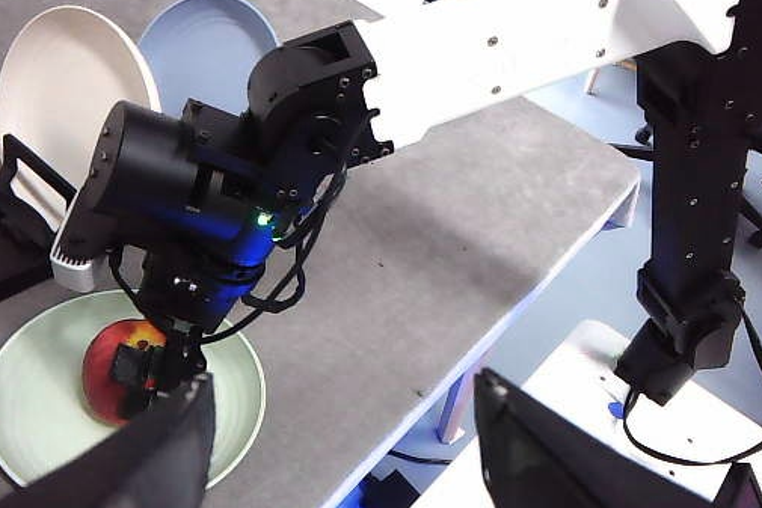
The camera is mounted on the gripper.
1. You're trying to reach the apple at (104, 394). Move left or right?
Left
2. Can you tell how far the apple at (104, 394) is from the camera? Roughly is fine. Don't use digits.
Four hundred seventy-nine millimetres
